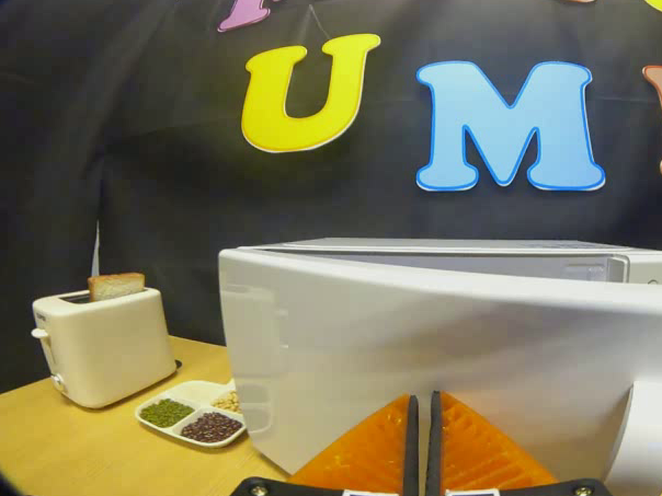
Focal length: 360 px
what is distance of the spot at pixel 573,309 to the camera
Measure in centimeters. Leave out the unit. 10.3
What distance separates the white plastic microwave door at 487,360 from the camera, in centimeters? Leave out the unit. 12.6
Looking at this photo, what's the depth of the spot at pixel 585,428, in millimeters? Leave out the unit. 97
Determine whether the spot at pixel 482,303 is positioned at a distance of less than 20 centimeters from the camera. yep
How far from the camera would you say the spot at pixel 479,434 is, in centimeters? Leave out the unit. 10.1
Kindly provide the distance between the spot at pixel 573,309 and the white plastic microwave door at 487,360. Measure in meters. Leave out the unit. 0.042
